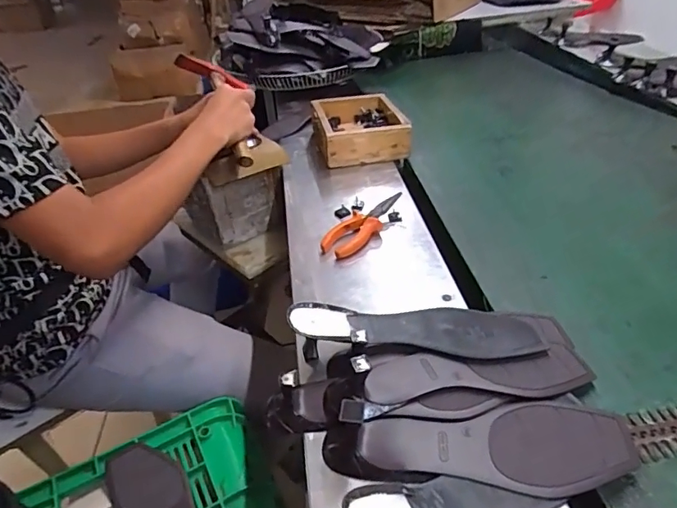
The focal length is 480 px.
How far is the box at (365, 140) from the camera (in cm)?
91.9
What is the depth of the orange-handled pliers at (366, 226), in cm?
68.8
